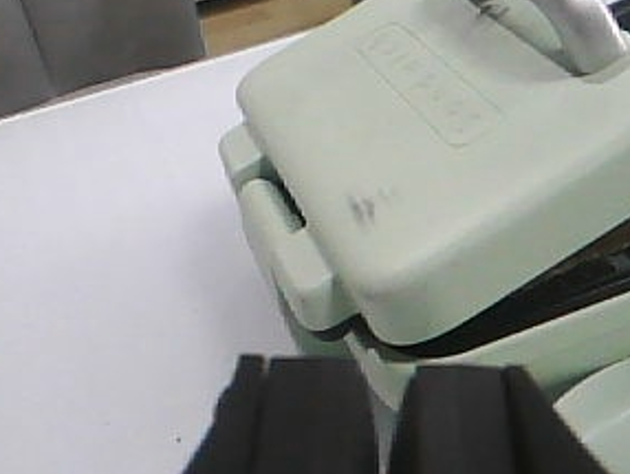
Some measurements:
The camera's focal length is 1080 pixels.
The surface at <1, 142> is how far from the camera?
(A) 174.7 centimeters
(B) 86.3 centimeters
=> B
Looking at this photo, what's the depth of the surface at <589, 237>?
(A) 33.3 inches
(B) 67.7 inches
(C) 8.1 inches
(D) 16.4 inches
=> D
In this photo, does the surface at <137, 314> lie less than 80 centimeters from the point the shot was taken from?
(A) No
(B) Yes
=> B
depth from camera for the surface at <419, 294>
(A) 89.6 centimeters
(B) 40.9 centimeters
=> B
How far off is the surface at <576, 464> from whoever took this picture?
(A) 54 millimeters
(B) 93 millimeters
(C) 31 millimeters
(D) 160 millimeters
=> B
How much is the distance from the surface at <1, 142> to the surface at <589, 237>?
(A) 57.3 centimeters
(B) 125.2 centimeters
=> A
